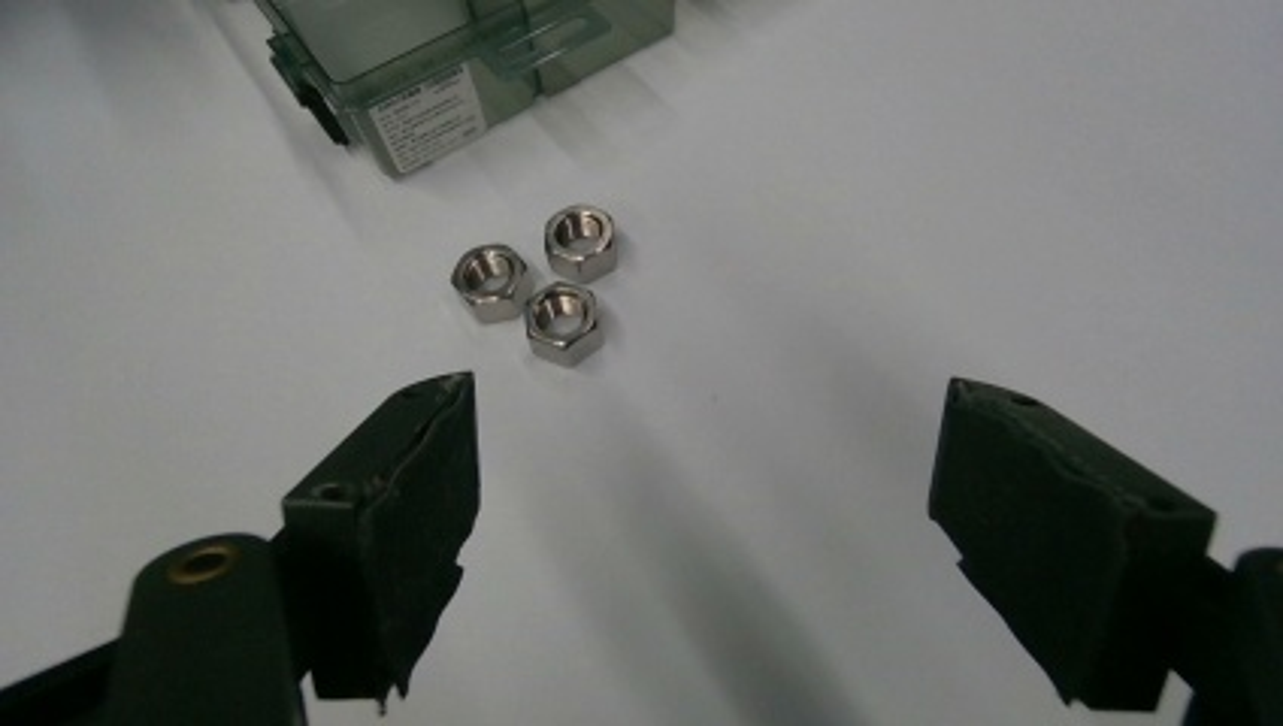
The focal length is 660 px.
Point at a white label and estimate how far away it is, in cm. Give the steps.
Location: (431, 119)
Edges: (386, 140), (477, 100)
Apparent span = sqrt((477 - 386)^2 + (140 - 100)^2) = 99 px
True span: about 3.4 cm
Distance = focal length * true span / apparent span = 660 * 3.4 / 99 = 22.7 cm
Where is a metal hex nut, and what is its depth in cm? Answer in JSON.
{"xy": [582, 243], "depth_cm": 21.6}
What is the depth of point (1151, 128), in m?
0.221
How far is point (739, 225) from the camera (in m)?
0.215
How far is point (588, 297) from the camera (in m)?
0.195
